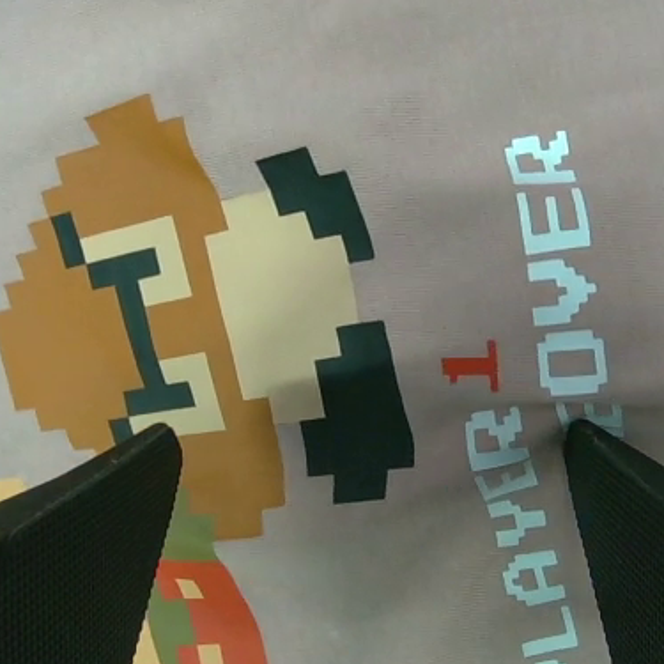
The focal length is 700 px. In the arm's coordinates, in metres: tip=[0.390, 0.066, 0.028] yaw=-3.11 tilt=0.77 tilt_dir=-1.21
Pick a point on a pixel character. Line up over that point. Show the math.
Pixel character: pixel (179, 326)
Where the gripper would land: (381, 428)
Gap right in the picture ≈ -0.051 m
Gap up in the picture ≈ 0.022 m
Picture right, in the arm's axes = (cos(yaw), sin(yaw)) = (cos(-3.11), sin(-3.11)) = (-1.000, -0.032)
Picture up, in the arm's axes = (-sin(yaw), cos(yaw)) = (0.032, -1.000)
Move = gap right × picture right + gap up × picture up = -0.051 × (-1.000, -0.032) + 0.022 × (0.032, -1.000) = (0.052, -0.020) m
Target = tip + move = (0.390, 0.066) + (0.052, -0.020) = (0.442, 0.046) m
Length of the move = √(0.052² + (-0.020)²) = 0.056 m
Lined up to begin with (within 0.02 m)? 0.056 ≥ 0.02, so no
